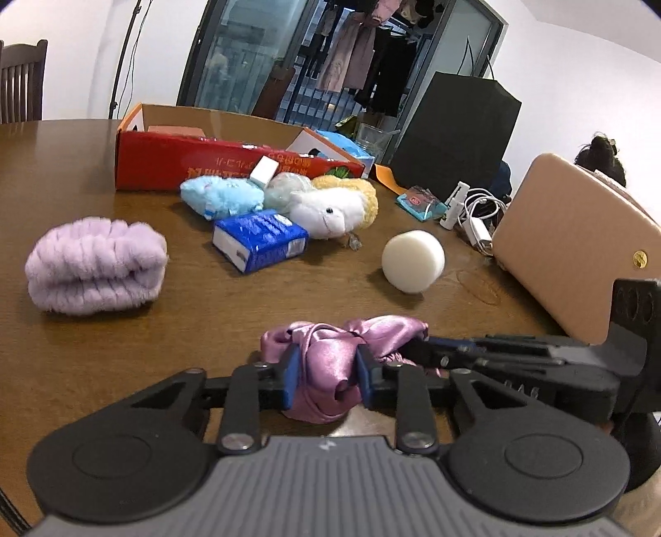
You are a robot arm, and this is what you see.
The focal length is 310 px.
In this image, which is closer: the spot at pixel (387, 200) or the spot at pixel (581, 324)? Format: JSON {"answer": "spot at pixel (581, 324)"}
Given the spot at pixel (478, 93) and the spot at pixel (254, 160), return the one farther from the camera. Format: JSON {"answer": "spot at pixel (478, 93)"}
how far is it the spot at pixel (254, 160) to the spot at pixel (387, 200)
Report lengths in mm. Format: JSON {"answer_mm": 307}
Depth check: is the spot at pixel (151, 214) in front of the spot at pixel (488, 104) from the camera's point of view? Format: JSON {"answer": true}
